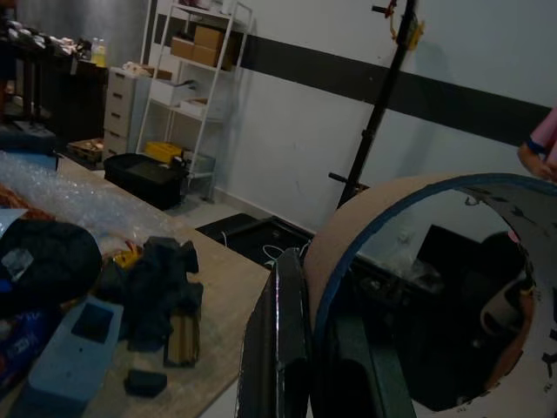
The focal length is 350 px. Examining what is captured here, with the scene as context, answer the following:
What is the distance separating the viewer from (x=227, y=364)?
0.387 m

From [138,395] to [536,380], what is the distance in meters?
0.314

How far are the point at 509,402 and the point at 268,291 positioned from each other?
0.279 feet

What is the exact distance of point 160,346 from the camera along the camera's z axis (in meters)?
0.370

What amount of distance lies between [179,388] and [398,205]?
34.1 cm

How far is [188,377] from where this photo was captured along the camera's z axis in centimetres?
35.3

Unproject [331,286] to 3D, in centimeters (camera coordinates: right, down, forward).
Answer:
(1.0, 1.6, 7.0)

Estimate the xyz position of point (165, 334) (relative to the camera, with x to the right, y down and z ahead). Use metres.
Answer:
(-0.119, 0.138, 0.372)

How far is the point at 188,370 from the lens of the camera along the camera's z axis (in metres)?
0.361

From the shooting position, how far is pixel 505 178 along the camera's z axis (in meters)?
0.076

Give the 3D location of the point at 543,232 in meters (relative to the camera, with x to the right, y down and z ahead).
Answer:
(0.069, 0.008, 0.093)

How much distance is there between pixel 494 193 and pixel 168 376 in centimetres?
34.9

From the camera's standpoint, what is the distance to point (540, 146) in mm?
1535

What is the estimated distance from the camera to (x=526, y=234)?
99mm

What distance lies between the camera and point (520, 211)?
9.3 centimetres

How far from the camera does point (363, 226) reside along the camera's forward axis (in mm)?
72

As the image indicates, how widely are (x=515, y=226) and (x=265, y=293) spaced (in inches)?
2.91
